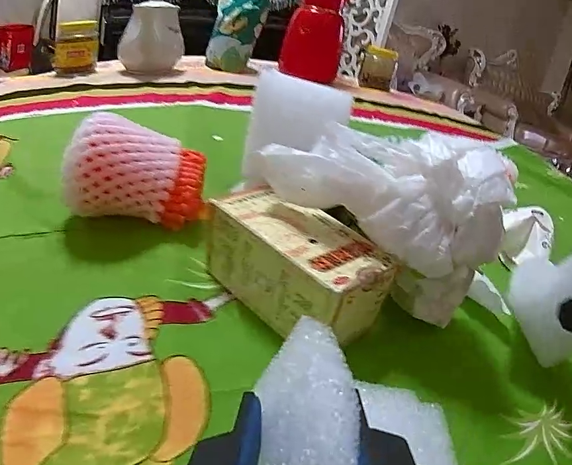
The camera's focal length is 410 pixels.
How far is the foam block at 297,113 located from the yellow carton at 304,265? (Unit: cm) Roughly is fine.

Around 10 cm.

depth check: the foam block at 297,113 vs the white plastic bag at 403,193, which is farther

The foam block, by depth.

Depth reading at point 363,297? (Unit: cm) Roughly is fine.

It's about 19 cm away.

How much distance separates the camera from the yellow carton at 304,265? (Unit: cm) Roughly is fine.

Its depth is about 19 cm.

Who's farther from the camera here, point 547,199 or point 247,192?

Point 547,199 is more distant.

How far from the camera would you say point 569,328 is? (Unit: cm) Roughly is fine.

Looks like 18 cm.

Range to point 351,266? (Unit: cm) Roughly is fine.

Roughly 19 cm.

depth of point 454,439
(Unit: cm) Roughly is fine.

It's 17 cm away.

